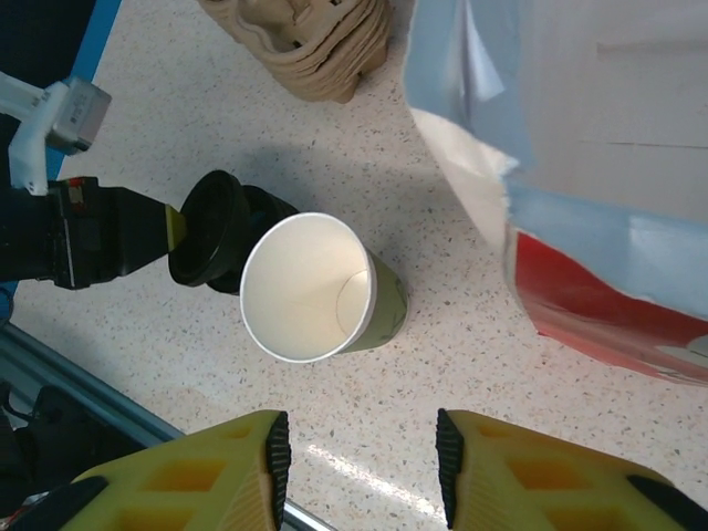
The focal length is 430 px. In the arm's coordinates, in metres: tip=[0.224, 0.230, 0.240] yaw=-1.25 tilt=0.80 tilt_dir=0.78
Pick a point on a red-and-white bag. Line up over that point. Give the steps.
Red-and-white bag: pixel (597, 133)
Going straight down, the gripper lands at: (502, 393)
Error right in the picture: about 0.080 m
Error up in the picture: about 0.174 m
Picture right, in the arm's axes = (cos(yaw), sin(yaw)) = (cos(-1.25), sin(-1.25)) = (0.315, -0.949)
Picture up, in the arm's axes = (-sin(yaw), cos(yaw)) = (0.949, 0.315)
Move = error right * picture right + error up * picture up = 0.080 * (0.315, -0.949) + 0.174 * (0.949, 0.315) = (0.190, -0.021) m
Target = tip + move = (0.224, 0.230) + (0.190, -0.021) = (0.414, 0.209) m
Distance to move = sqrt(0.190^2 + (-0.021)^2) = 0.191 m
Lined up before moving (within 0.02 m)? 0.191 >= 0.02, so no
